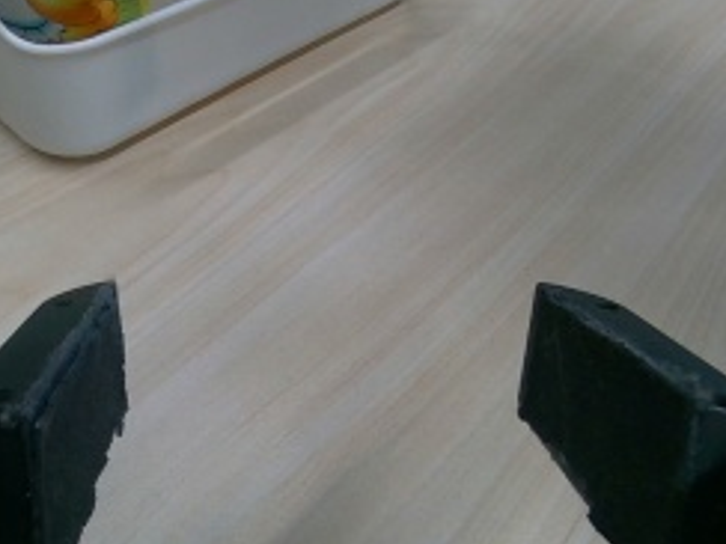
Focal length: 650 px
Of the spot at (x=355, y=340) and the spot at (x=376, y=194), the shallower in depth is the spot at (x=355, y=340).
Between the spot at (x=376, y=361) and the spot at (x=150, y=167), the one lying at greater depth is the spot at (x=150, y=167).
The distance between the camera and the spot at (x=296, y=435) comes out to 17 cm.
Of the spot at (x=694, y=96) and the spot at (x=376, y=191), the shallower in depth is the spot at (x=376, y=191).
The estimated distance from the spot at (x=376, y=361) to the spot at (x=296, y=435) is 3 cm.
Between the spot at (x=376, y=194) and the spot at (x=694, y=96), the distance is 17 cm.
